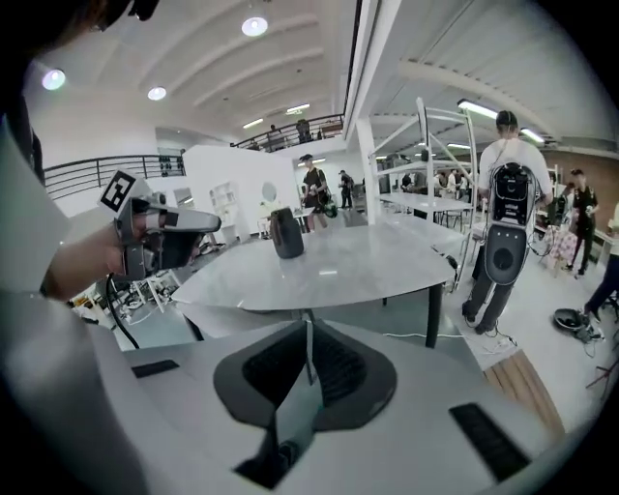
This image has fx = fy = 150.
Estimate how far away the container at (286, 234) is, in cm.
65.5
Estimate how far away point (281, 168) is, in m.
3.786
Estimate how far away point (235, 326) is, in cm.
39.9
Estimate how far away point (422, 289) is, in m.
0.323
